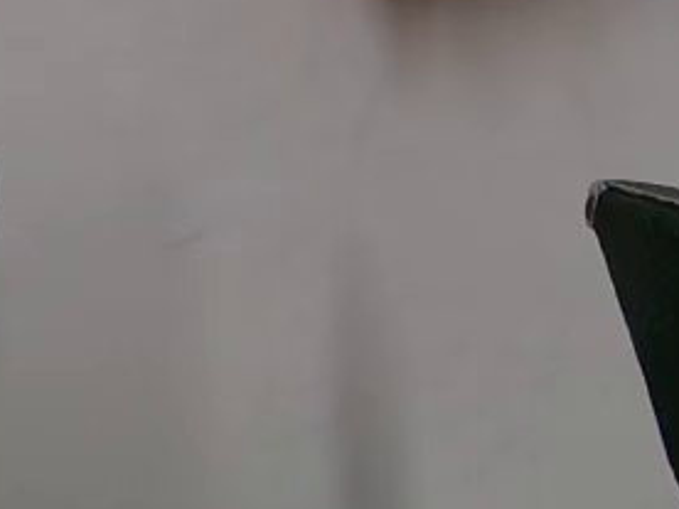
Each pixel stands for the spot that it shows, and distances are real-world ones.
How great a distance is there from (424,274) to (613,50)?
0.09 metres

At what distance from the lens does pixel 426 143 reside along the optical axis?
21.5 cm

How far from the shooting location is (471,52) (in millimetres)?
230

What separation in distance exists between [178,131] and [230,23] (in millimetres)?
30

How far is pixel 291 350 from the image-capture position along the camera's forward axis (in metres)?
0.18

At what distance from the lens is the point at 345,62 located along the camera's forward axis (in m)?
0.21

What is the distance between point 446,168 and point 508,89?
3.1 cm

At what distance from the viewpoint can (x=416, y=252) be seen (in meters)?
0.20

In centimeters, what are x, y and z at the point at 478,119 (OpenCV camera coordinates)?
(3.1, -3.1, 22.4)

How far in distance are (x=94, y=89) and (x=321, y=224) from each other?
5.2cm

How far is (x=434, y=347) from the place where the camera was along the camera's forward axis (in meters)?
0.20

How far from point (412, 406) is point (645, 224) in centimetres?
10.3

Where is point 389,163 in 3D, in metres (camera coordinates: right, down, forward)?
(0.010, -0.020, 0.208)

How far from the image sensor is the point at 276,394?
0.18 metres

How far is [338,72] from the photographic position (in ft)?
0.69

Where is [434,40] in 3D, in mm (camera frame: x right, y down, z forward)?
(22, -50, 226)

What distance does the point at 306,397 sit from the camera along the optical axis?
0.18 m

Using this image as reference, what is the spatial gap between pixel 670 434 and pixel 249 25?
13.3 cm
